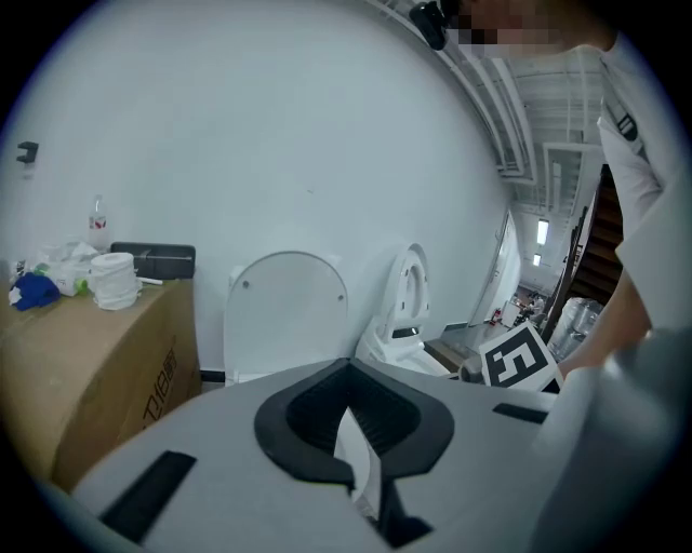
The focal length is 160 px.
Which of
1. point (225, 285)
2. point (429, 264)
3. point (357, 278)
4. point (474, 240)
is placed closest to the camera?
point (225, 285)

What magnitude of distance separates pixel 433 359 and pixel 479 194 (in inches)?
65.35

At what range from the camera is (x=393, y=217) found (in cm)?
88.2

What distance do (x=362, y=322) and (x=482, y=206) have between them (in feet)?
5.907

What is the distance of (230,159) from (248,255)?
385 millimetres

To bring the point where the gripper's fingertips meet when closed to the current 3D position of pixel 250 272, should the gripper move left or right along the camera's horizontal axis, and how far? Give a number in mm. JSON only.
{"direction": "left", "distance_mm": 247}

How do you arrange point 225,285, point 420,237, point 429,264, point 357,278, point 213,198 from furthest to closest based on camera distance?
1. point 429,264
2. point 420,237
3. point 357,278
4. point 225,285
5. point 213,198

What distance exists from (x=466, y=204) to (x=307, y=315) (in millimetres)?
1631

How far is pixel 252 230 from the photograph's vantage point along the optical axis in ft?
1.914

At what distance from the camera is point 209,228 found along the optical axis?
0.501 metres

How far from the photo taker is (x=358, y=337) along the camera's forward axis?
41.50 inches

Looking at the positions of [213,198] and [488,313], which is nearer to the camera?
[213,198]

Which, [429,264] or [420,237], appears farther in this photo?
[429,264]

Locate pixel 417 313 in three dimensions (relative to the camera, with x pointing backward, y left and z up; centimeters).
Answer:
(-92.0, -42.7, -22.4)

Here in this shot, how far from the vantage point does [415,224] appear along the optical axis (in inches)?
38.64

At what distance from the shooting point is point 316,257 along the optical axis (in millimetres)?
448

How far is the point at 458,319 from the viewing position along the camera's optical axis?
6.247 feet

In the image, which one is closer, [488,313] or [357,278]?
[357,278]

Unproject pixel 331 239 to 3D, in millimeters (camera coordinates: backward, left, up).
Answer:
(-753, 72, 176)

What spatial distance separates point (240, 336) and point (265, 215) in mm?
456

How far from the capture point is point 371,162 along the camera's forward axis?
71.4cm

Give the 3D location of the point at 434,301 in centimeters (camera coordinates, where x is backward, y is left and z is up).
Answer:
(-139.7, -81.0, -23.6)

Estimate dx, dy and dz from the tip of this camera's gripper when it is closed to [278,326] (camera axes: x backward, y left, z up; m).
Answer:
(-0.326, 0.203, -0.091)

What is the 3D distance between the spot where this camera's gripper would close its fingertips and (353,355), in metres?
1.109

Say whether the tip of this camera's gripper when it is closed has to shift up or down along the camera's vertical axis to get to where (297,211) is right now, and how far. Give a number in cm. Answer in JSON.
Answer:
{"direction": "up", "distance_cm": 32.9}

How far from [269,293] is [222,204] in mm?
423

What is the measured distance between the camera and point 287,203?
61.2 cm
